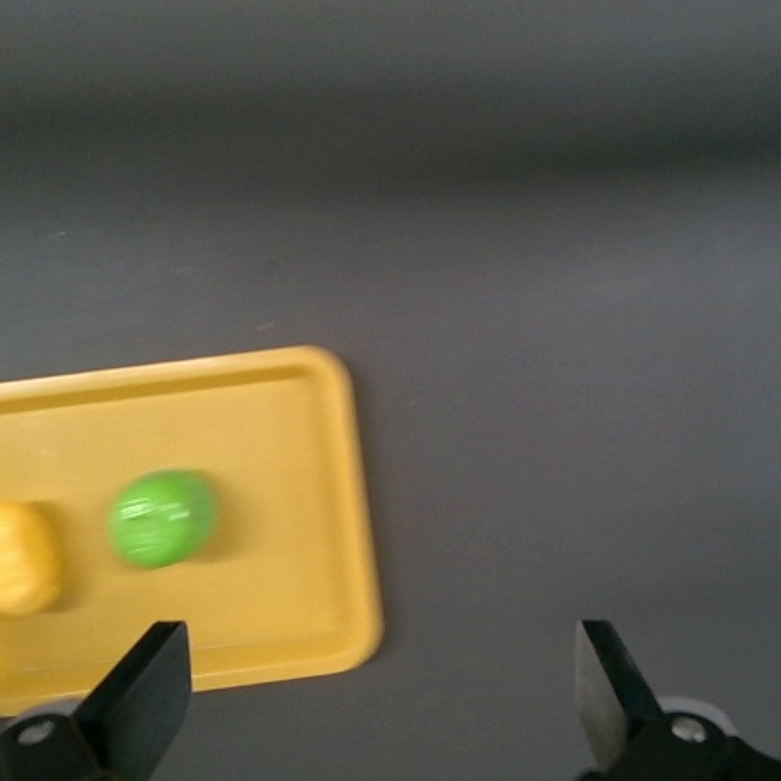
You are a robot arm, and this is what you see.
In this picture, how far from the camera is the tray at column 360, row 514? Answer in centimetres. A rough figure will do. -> about 54 centimetres
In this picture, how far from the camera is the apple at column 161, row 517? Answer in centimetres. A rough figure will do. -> about 49 centimetres
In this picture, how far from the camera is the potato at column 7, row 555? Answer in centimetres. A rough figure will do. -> about 49 centimetres
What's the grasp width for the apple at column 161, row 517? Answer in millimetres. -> about 81 millimetres
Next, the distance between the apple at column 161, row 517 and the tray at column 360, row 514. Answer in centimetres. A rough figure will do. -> about 15 centimetres
